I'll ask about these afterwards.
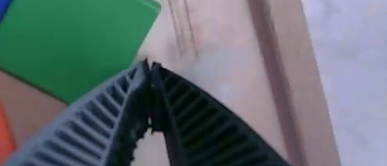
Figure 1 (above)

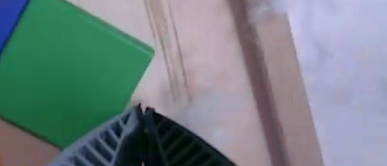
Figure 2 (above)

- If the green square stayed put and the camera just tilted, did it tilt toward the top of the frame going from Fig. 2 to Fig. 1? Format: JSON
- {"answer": "no"}
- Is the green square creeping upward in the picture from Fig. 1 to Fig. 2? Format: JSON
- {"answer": "no"}
